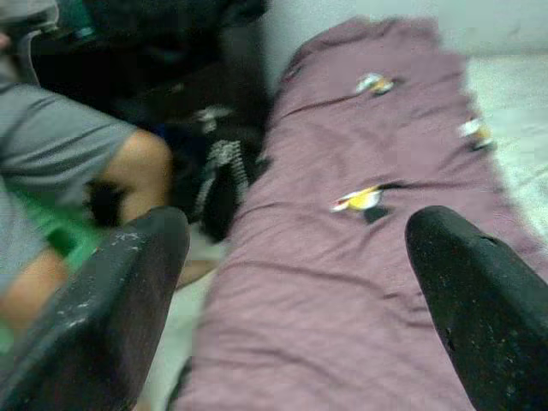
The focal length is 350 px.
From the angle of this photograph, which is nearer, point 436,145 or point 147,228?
point 147,228

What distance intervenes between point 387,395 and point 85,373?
1.262 ft

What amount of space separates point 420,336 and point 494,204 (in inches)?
10.64

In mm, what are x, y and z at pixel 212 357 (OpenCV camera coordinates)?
(-78, 193, 439)

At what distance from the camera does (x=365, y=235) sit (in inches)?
21.30

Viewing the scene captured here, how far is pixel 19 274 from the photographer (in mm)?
525

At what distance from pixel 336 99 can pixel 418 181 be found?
385mm

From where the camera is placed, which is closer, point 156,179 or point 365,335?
point 365,335

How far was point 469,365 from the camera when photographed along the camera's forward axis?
7.2 centimetres

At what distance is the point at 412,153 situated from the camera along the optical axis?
2.266 feet

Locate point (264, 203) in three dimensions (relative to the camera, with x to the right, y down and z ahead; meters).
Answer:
(-0.021, -0.001, 0.665)

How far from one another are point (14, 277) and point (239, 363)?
1.213 ft

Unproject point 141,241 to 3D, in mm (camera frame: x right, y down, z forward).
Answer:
(-28, 8, 72)

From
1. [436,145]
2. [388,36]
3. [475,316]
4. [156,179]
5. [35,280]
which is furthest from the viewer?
[388,36]

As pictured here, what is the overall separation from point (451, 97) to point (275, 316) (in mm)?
706

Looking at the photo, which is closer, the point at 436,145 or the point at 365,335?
the point at 365,335

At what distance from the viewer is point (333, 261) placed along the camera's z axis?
1.684 ft

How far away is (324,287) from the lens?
0.487m

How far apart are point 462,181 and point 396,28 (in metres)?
0.674

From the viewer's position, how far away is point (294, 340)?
424 millimetres

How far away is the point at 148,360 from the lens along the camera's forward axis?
75 mm

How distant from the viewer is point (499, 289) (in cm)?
6.3

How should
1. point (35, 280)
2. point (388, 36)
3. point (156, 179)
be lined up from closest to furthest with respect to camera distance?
point (35, 280) → point (156, 179) → point (388, 36)
